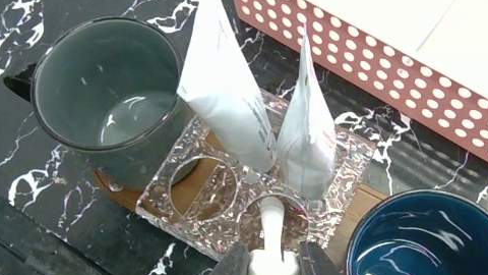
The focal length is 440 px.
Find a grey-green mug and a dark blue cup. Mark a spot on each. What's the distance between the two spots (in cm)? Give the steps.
Grey-green mug: pixel (99, 87), depth ≈ 30.5 cm
Dark blue cup: pixel (431, 253), depth ≈ 29.2 cm
Difference in the image plane ≈ 25.3 cm
Depth difference = 30.5 - 29.2 = 1.3 cm
Distance = sqrt(difference in the image plane^2 + depth difference^2) = sqrt(25.3^2 + 1.3^2) = 25.3 cm
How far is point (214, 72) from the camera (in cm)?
16.6
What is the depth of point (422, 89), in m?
0.322
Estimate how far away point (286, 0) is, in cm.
33.1
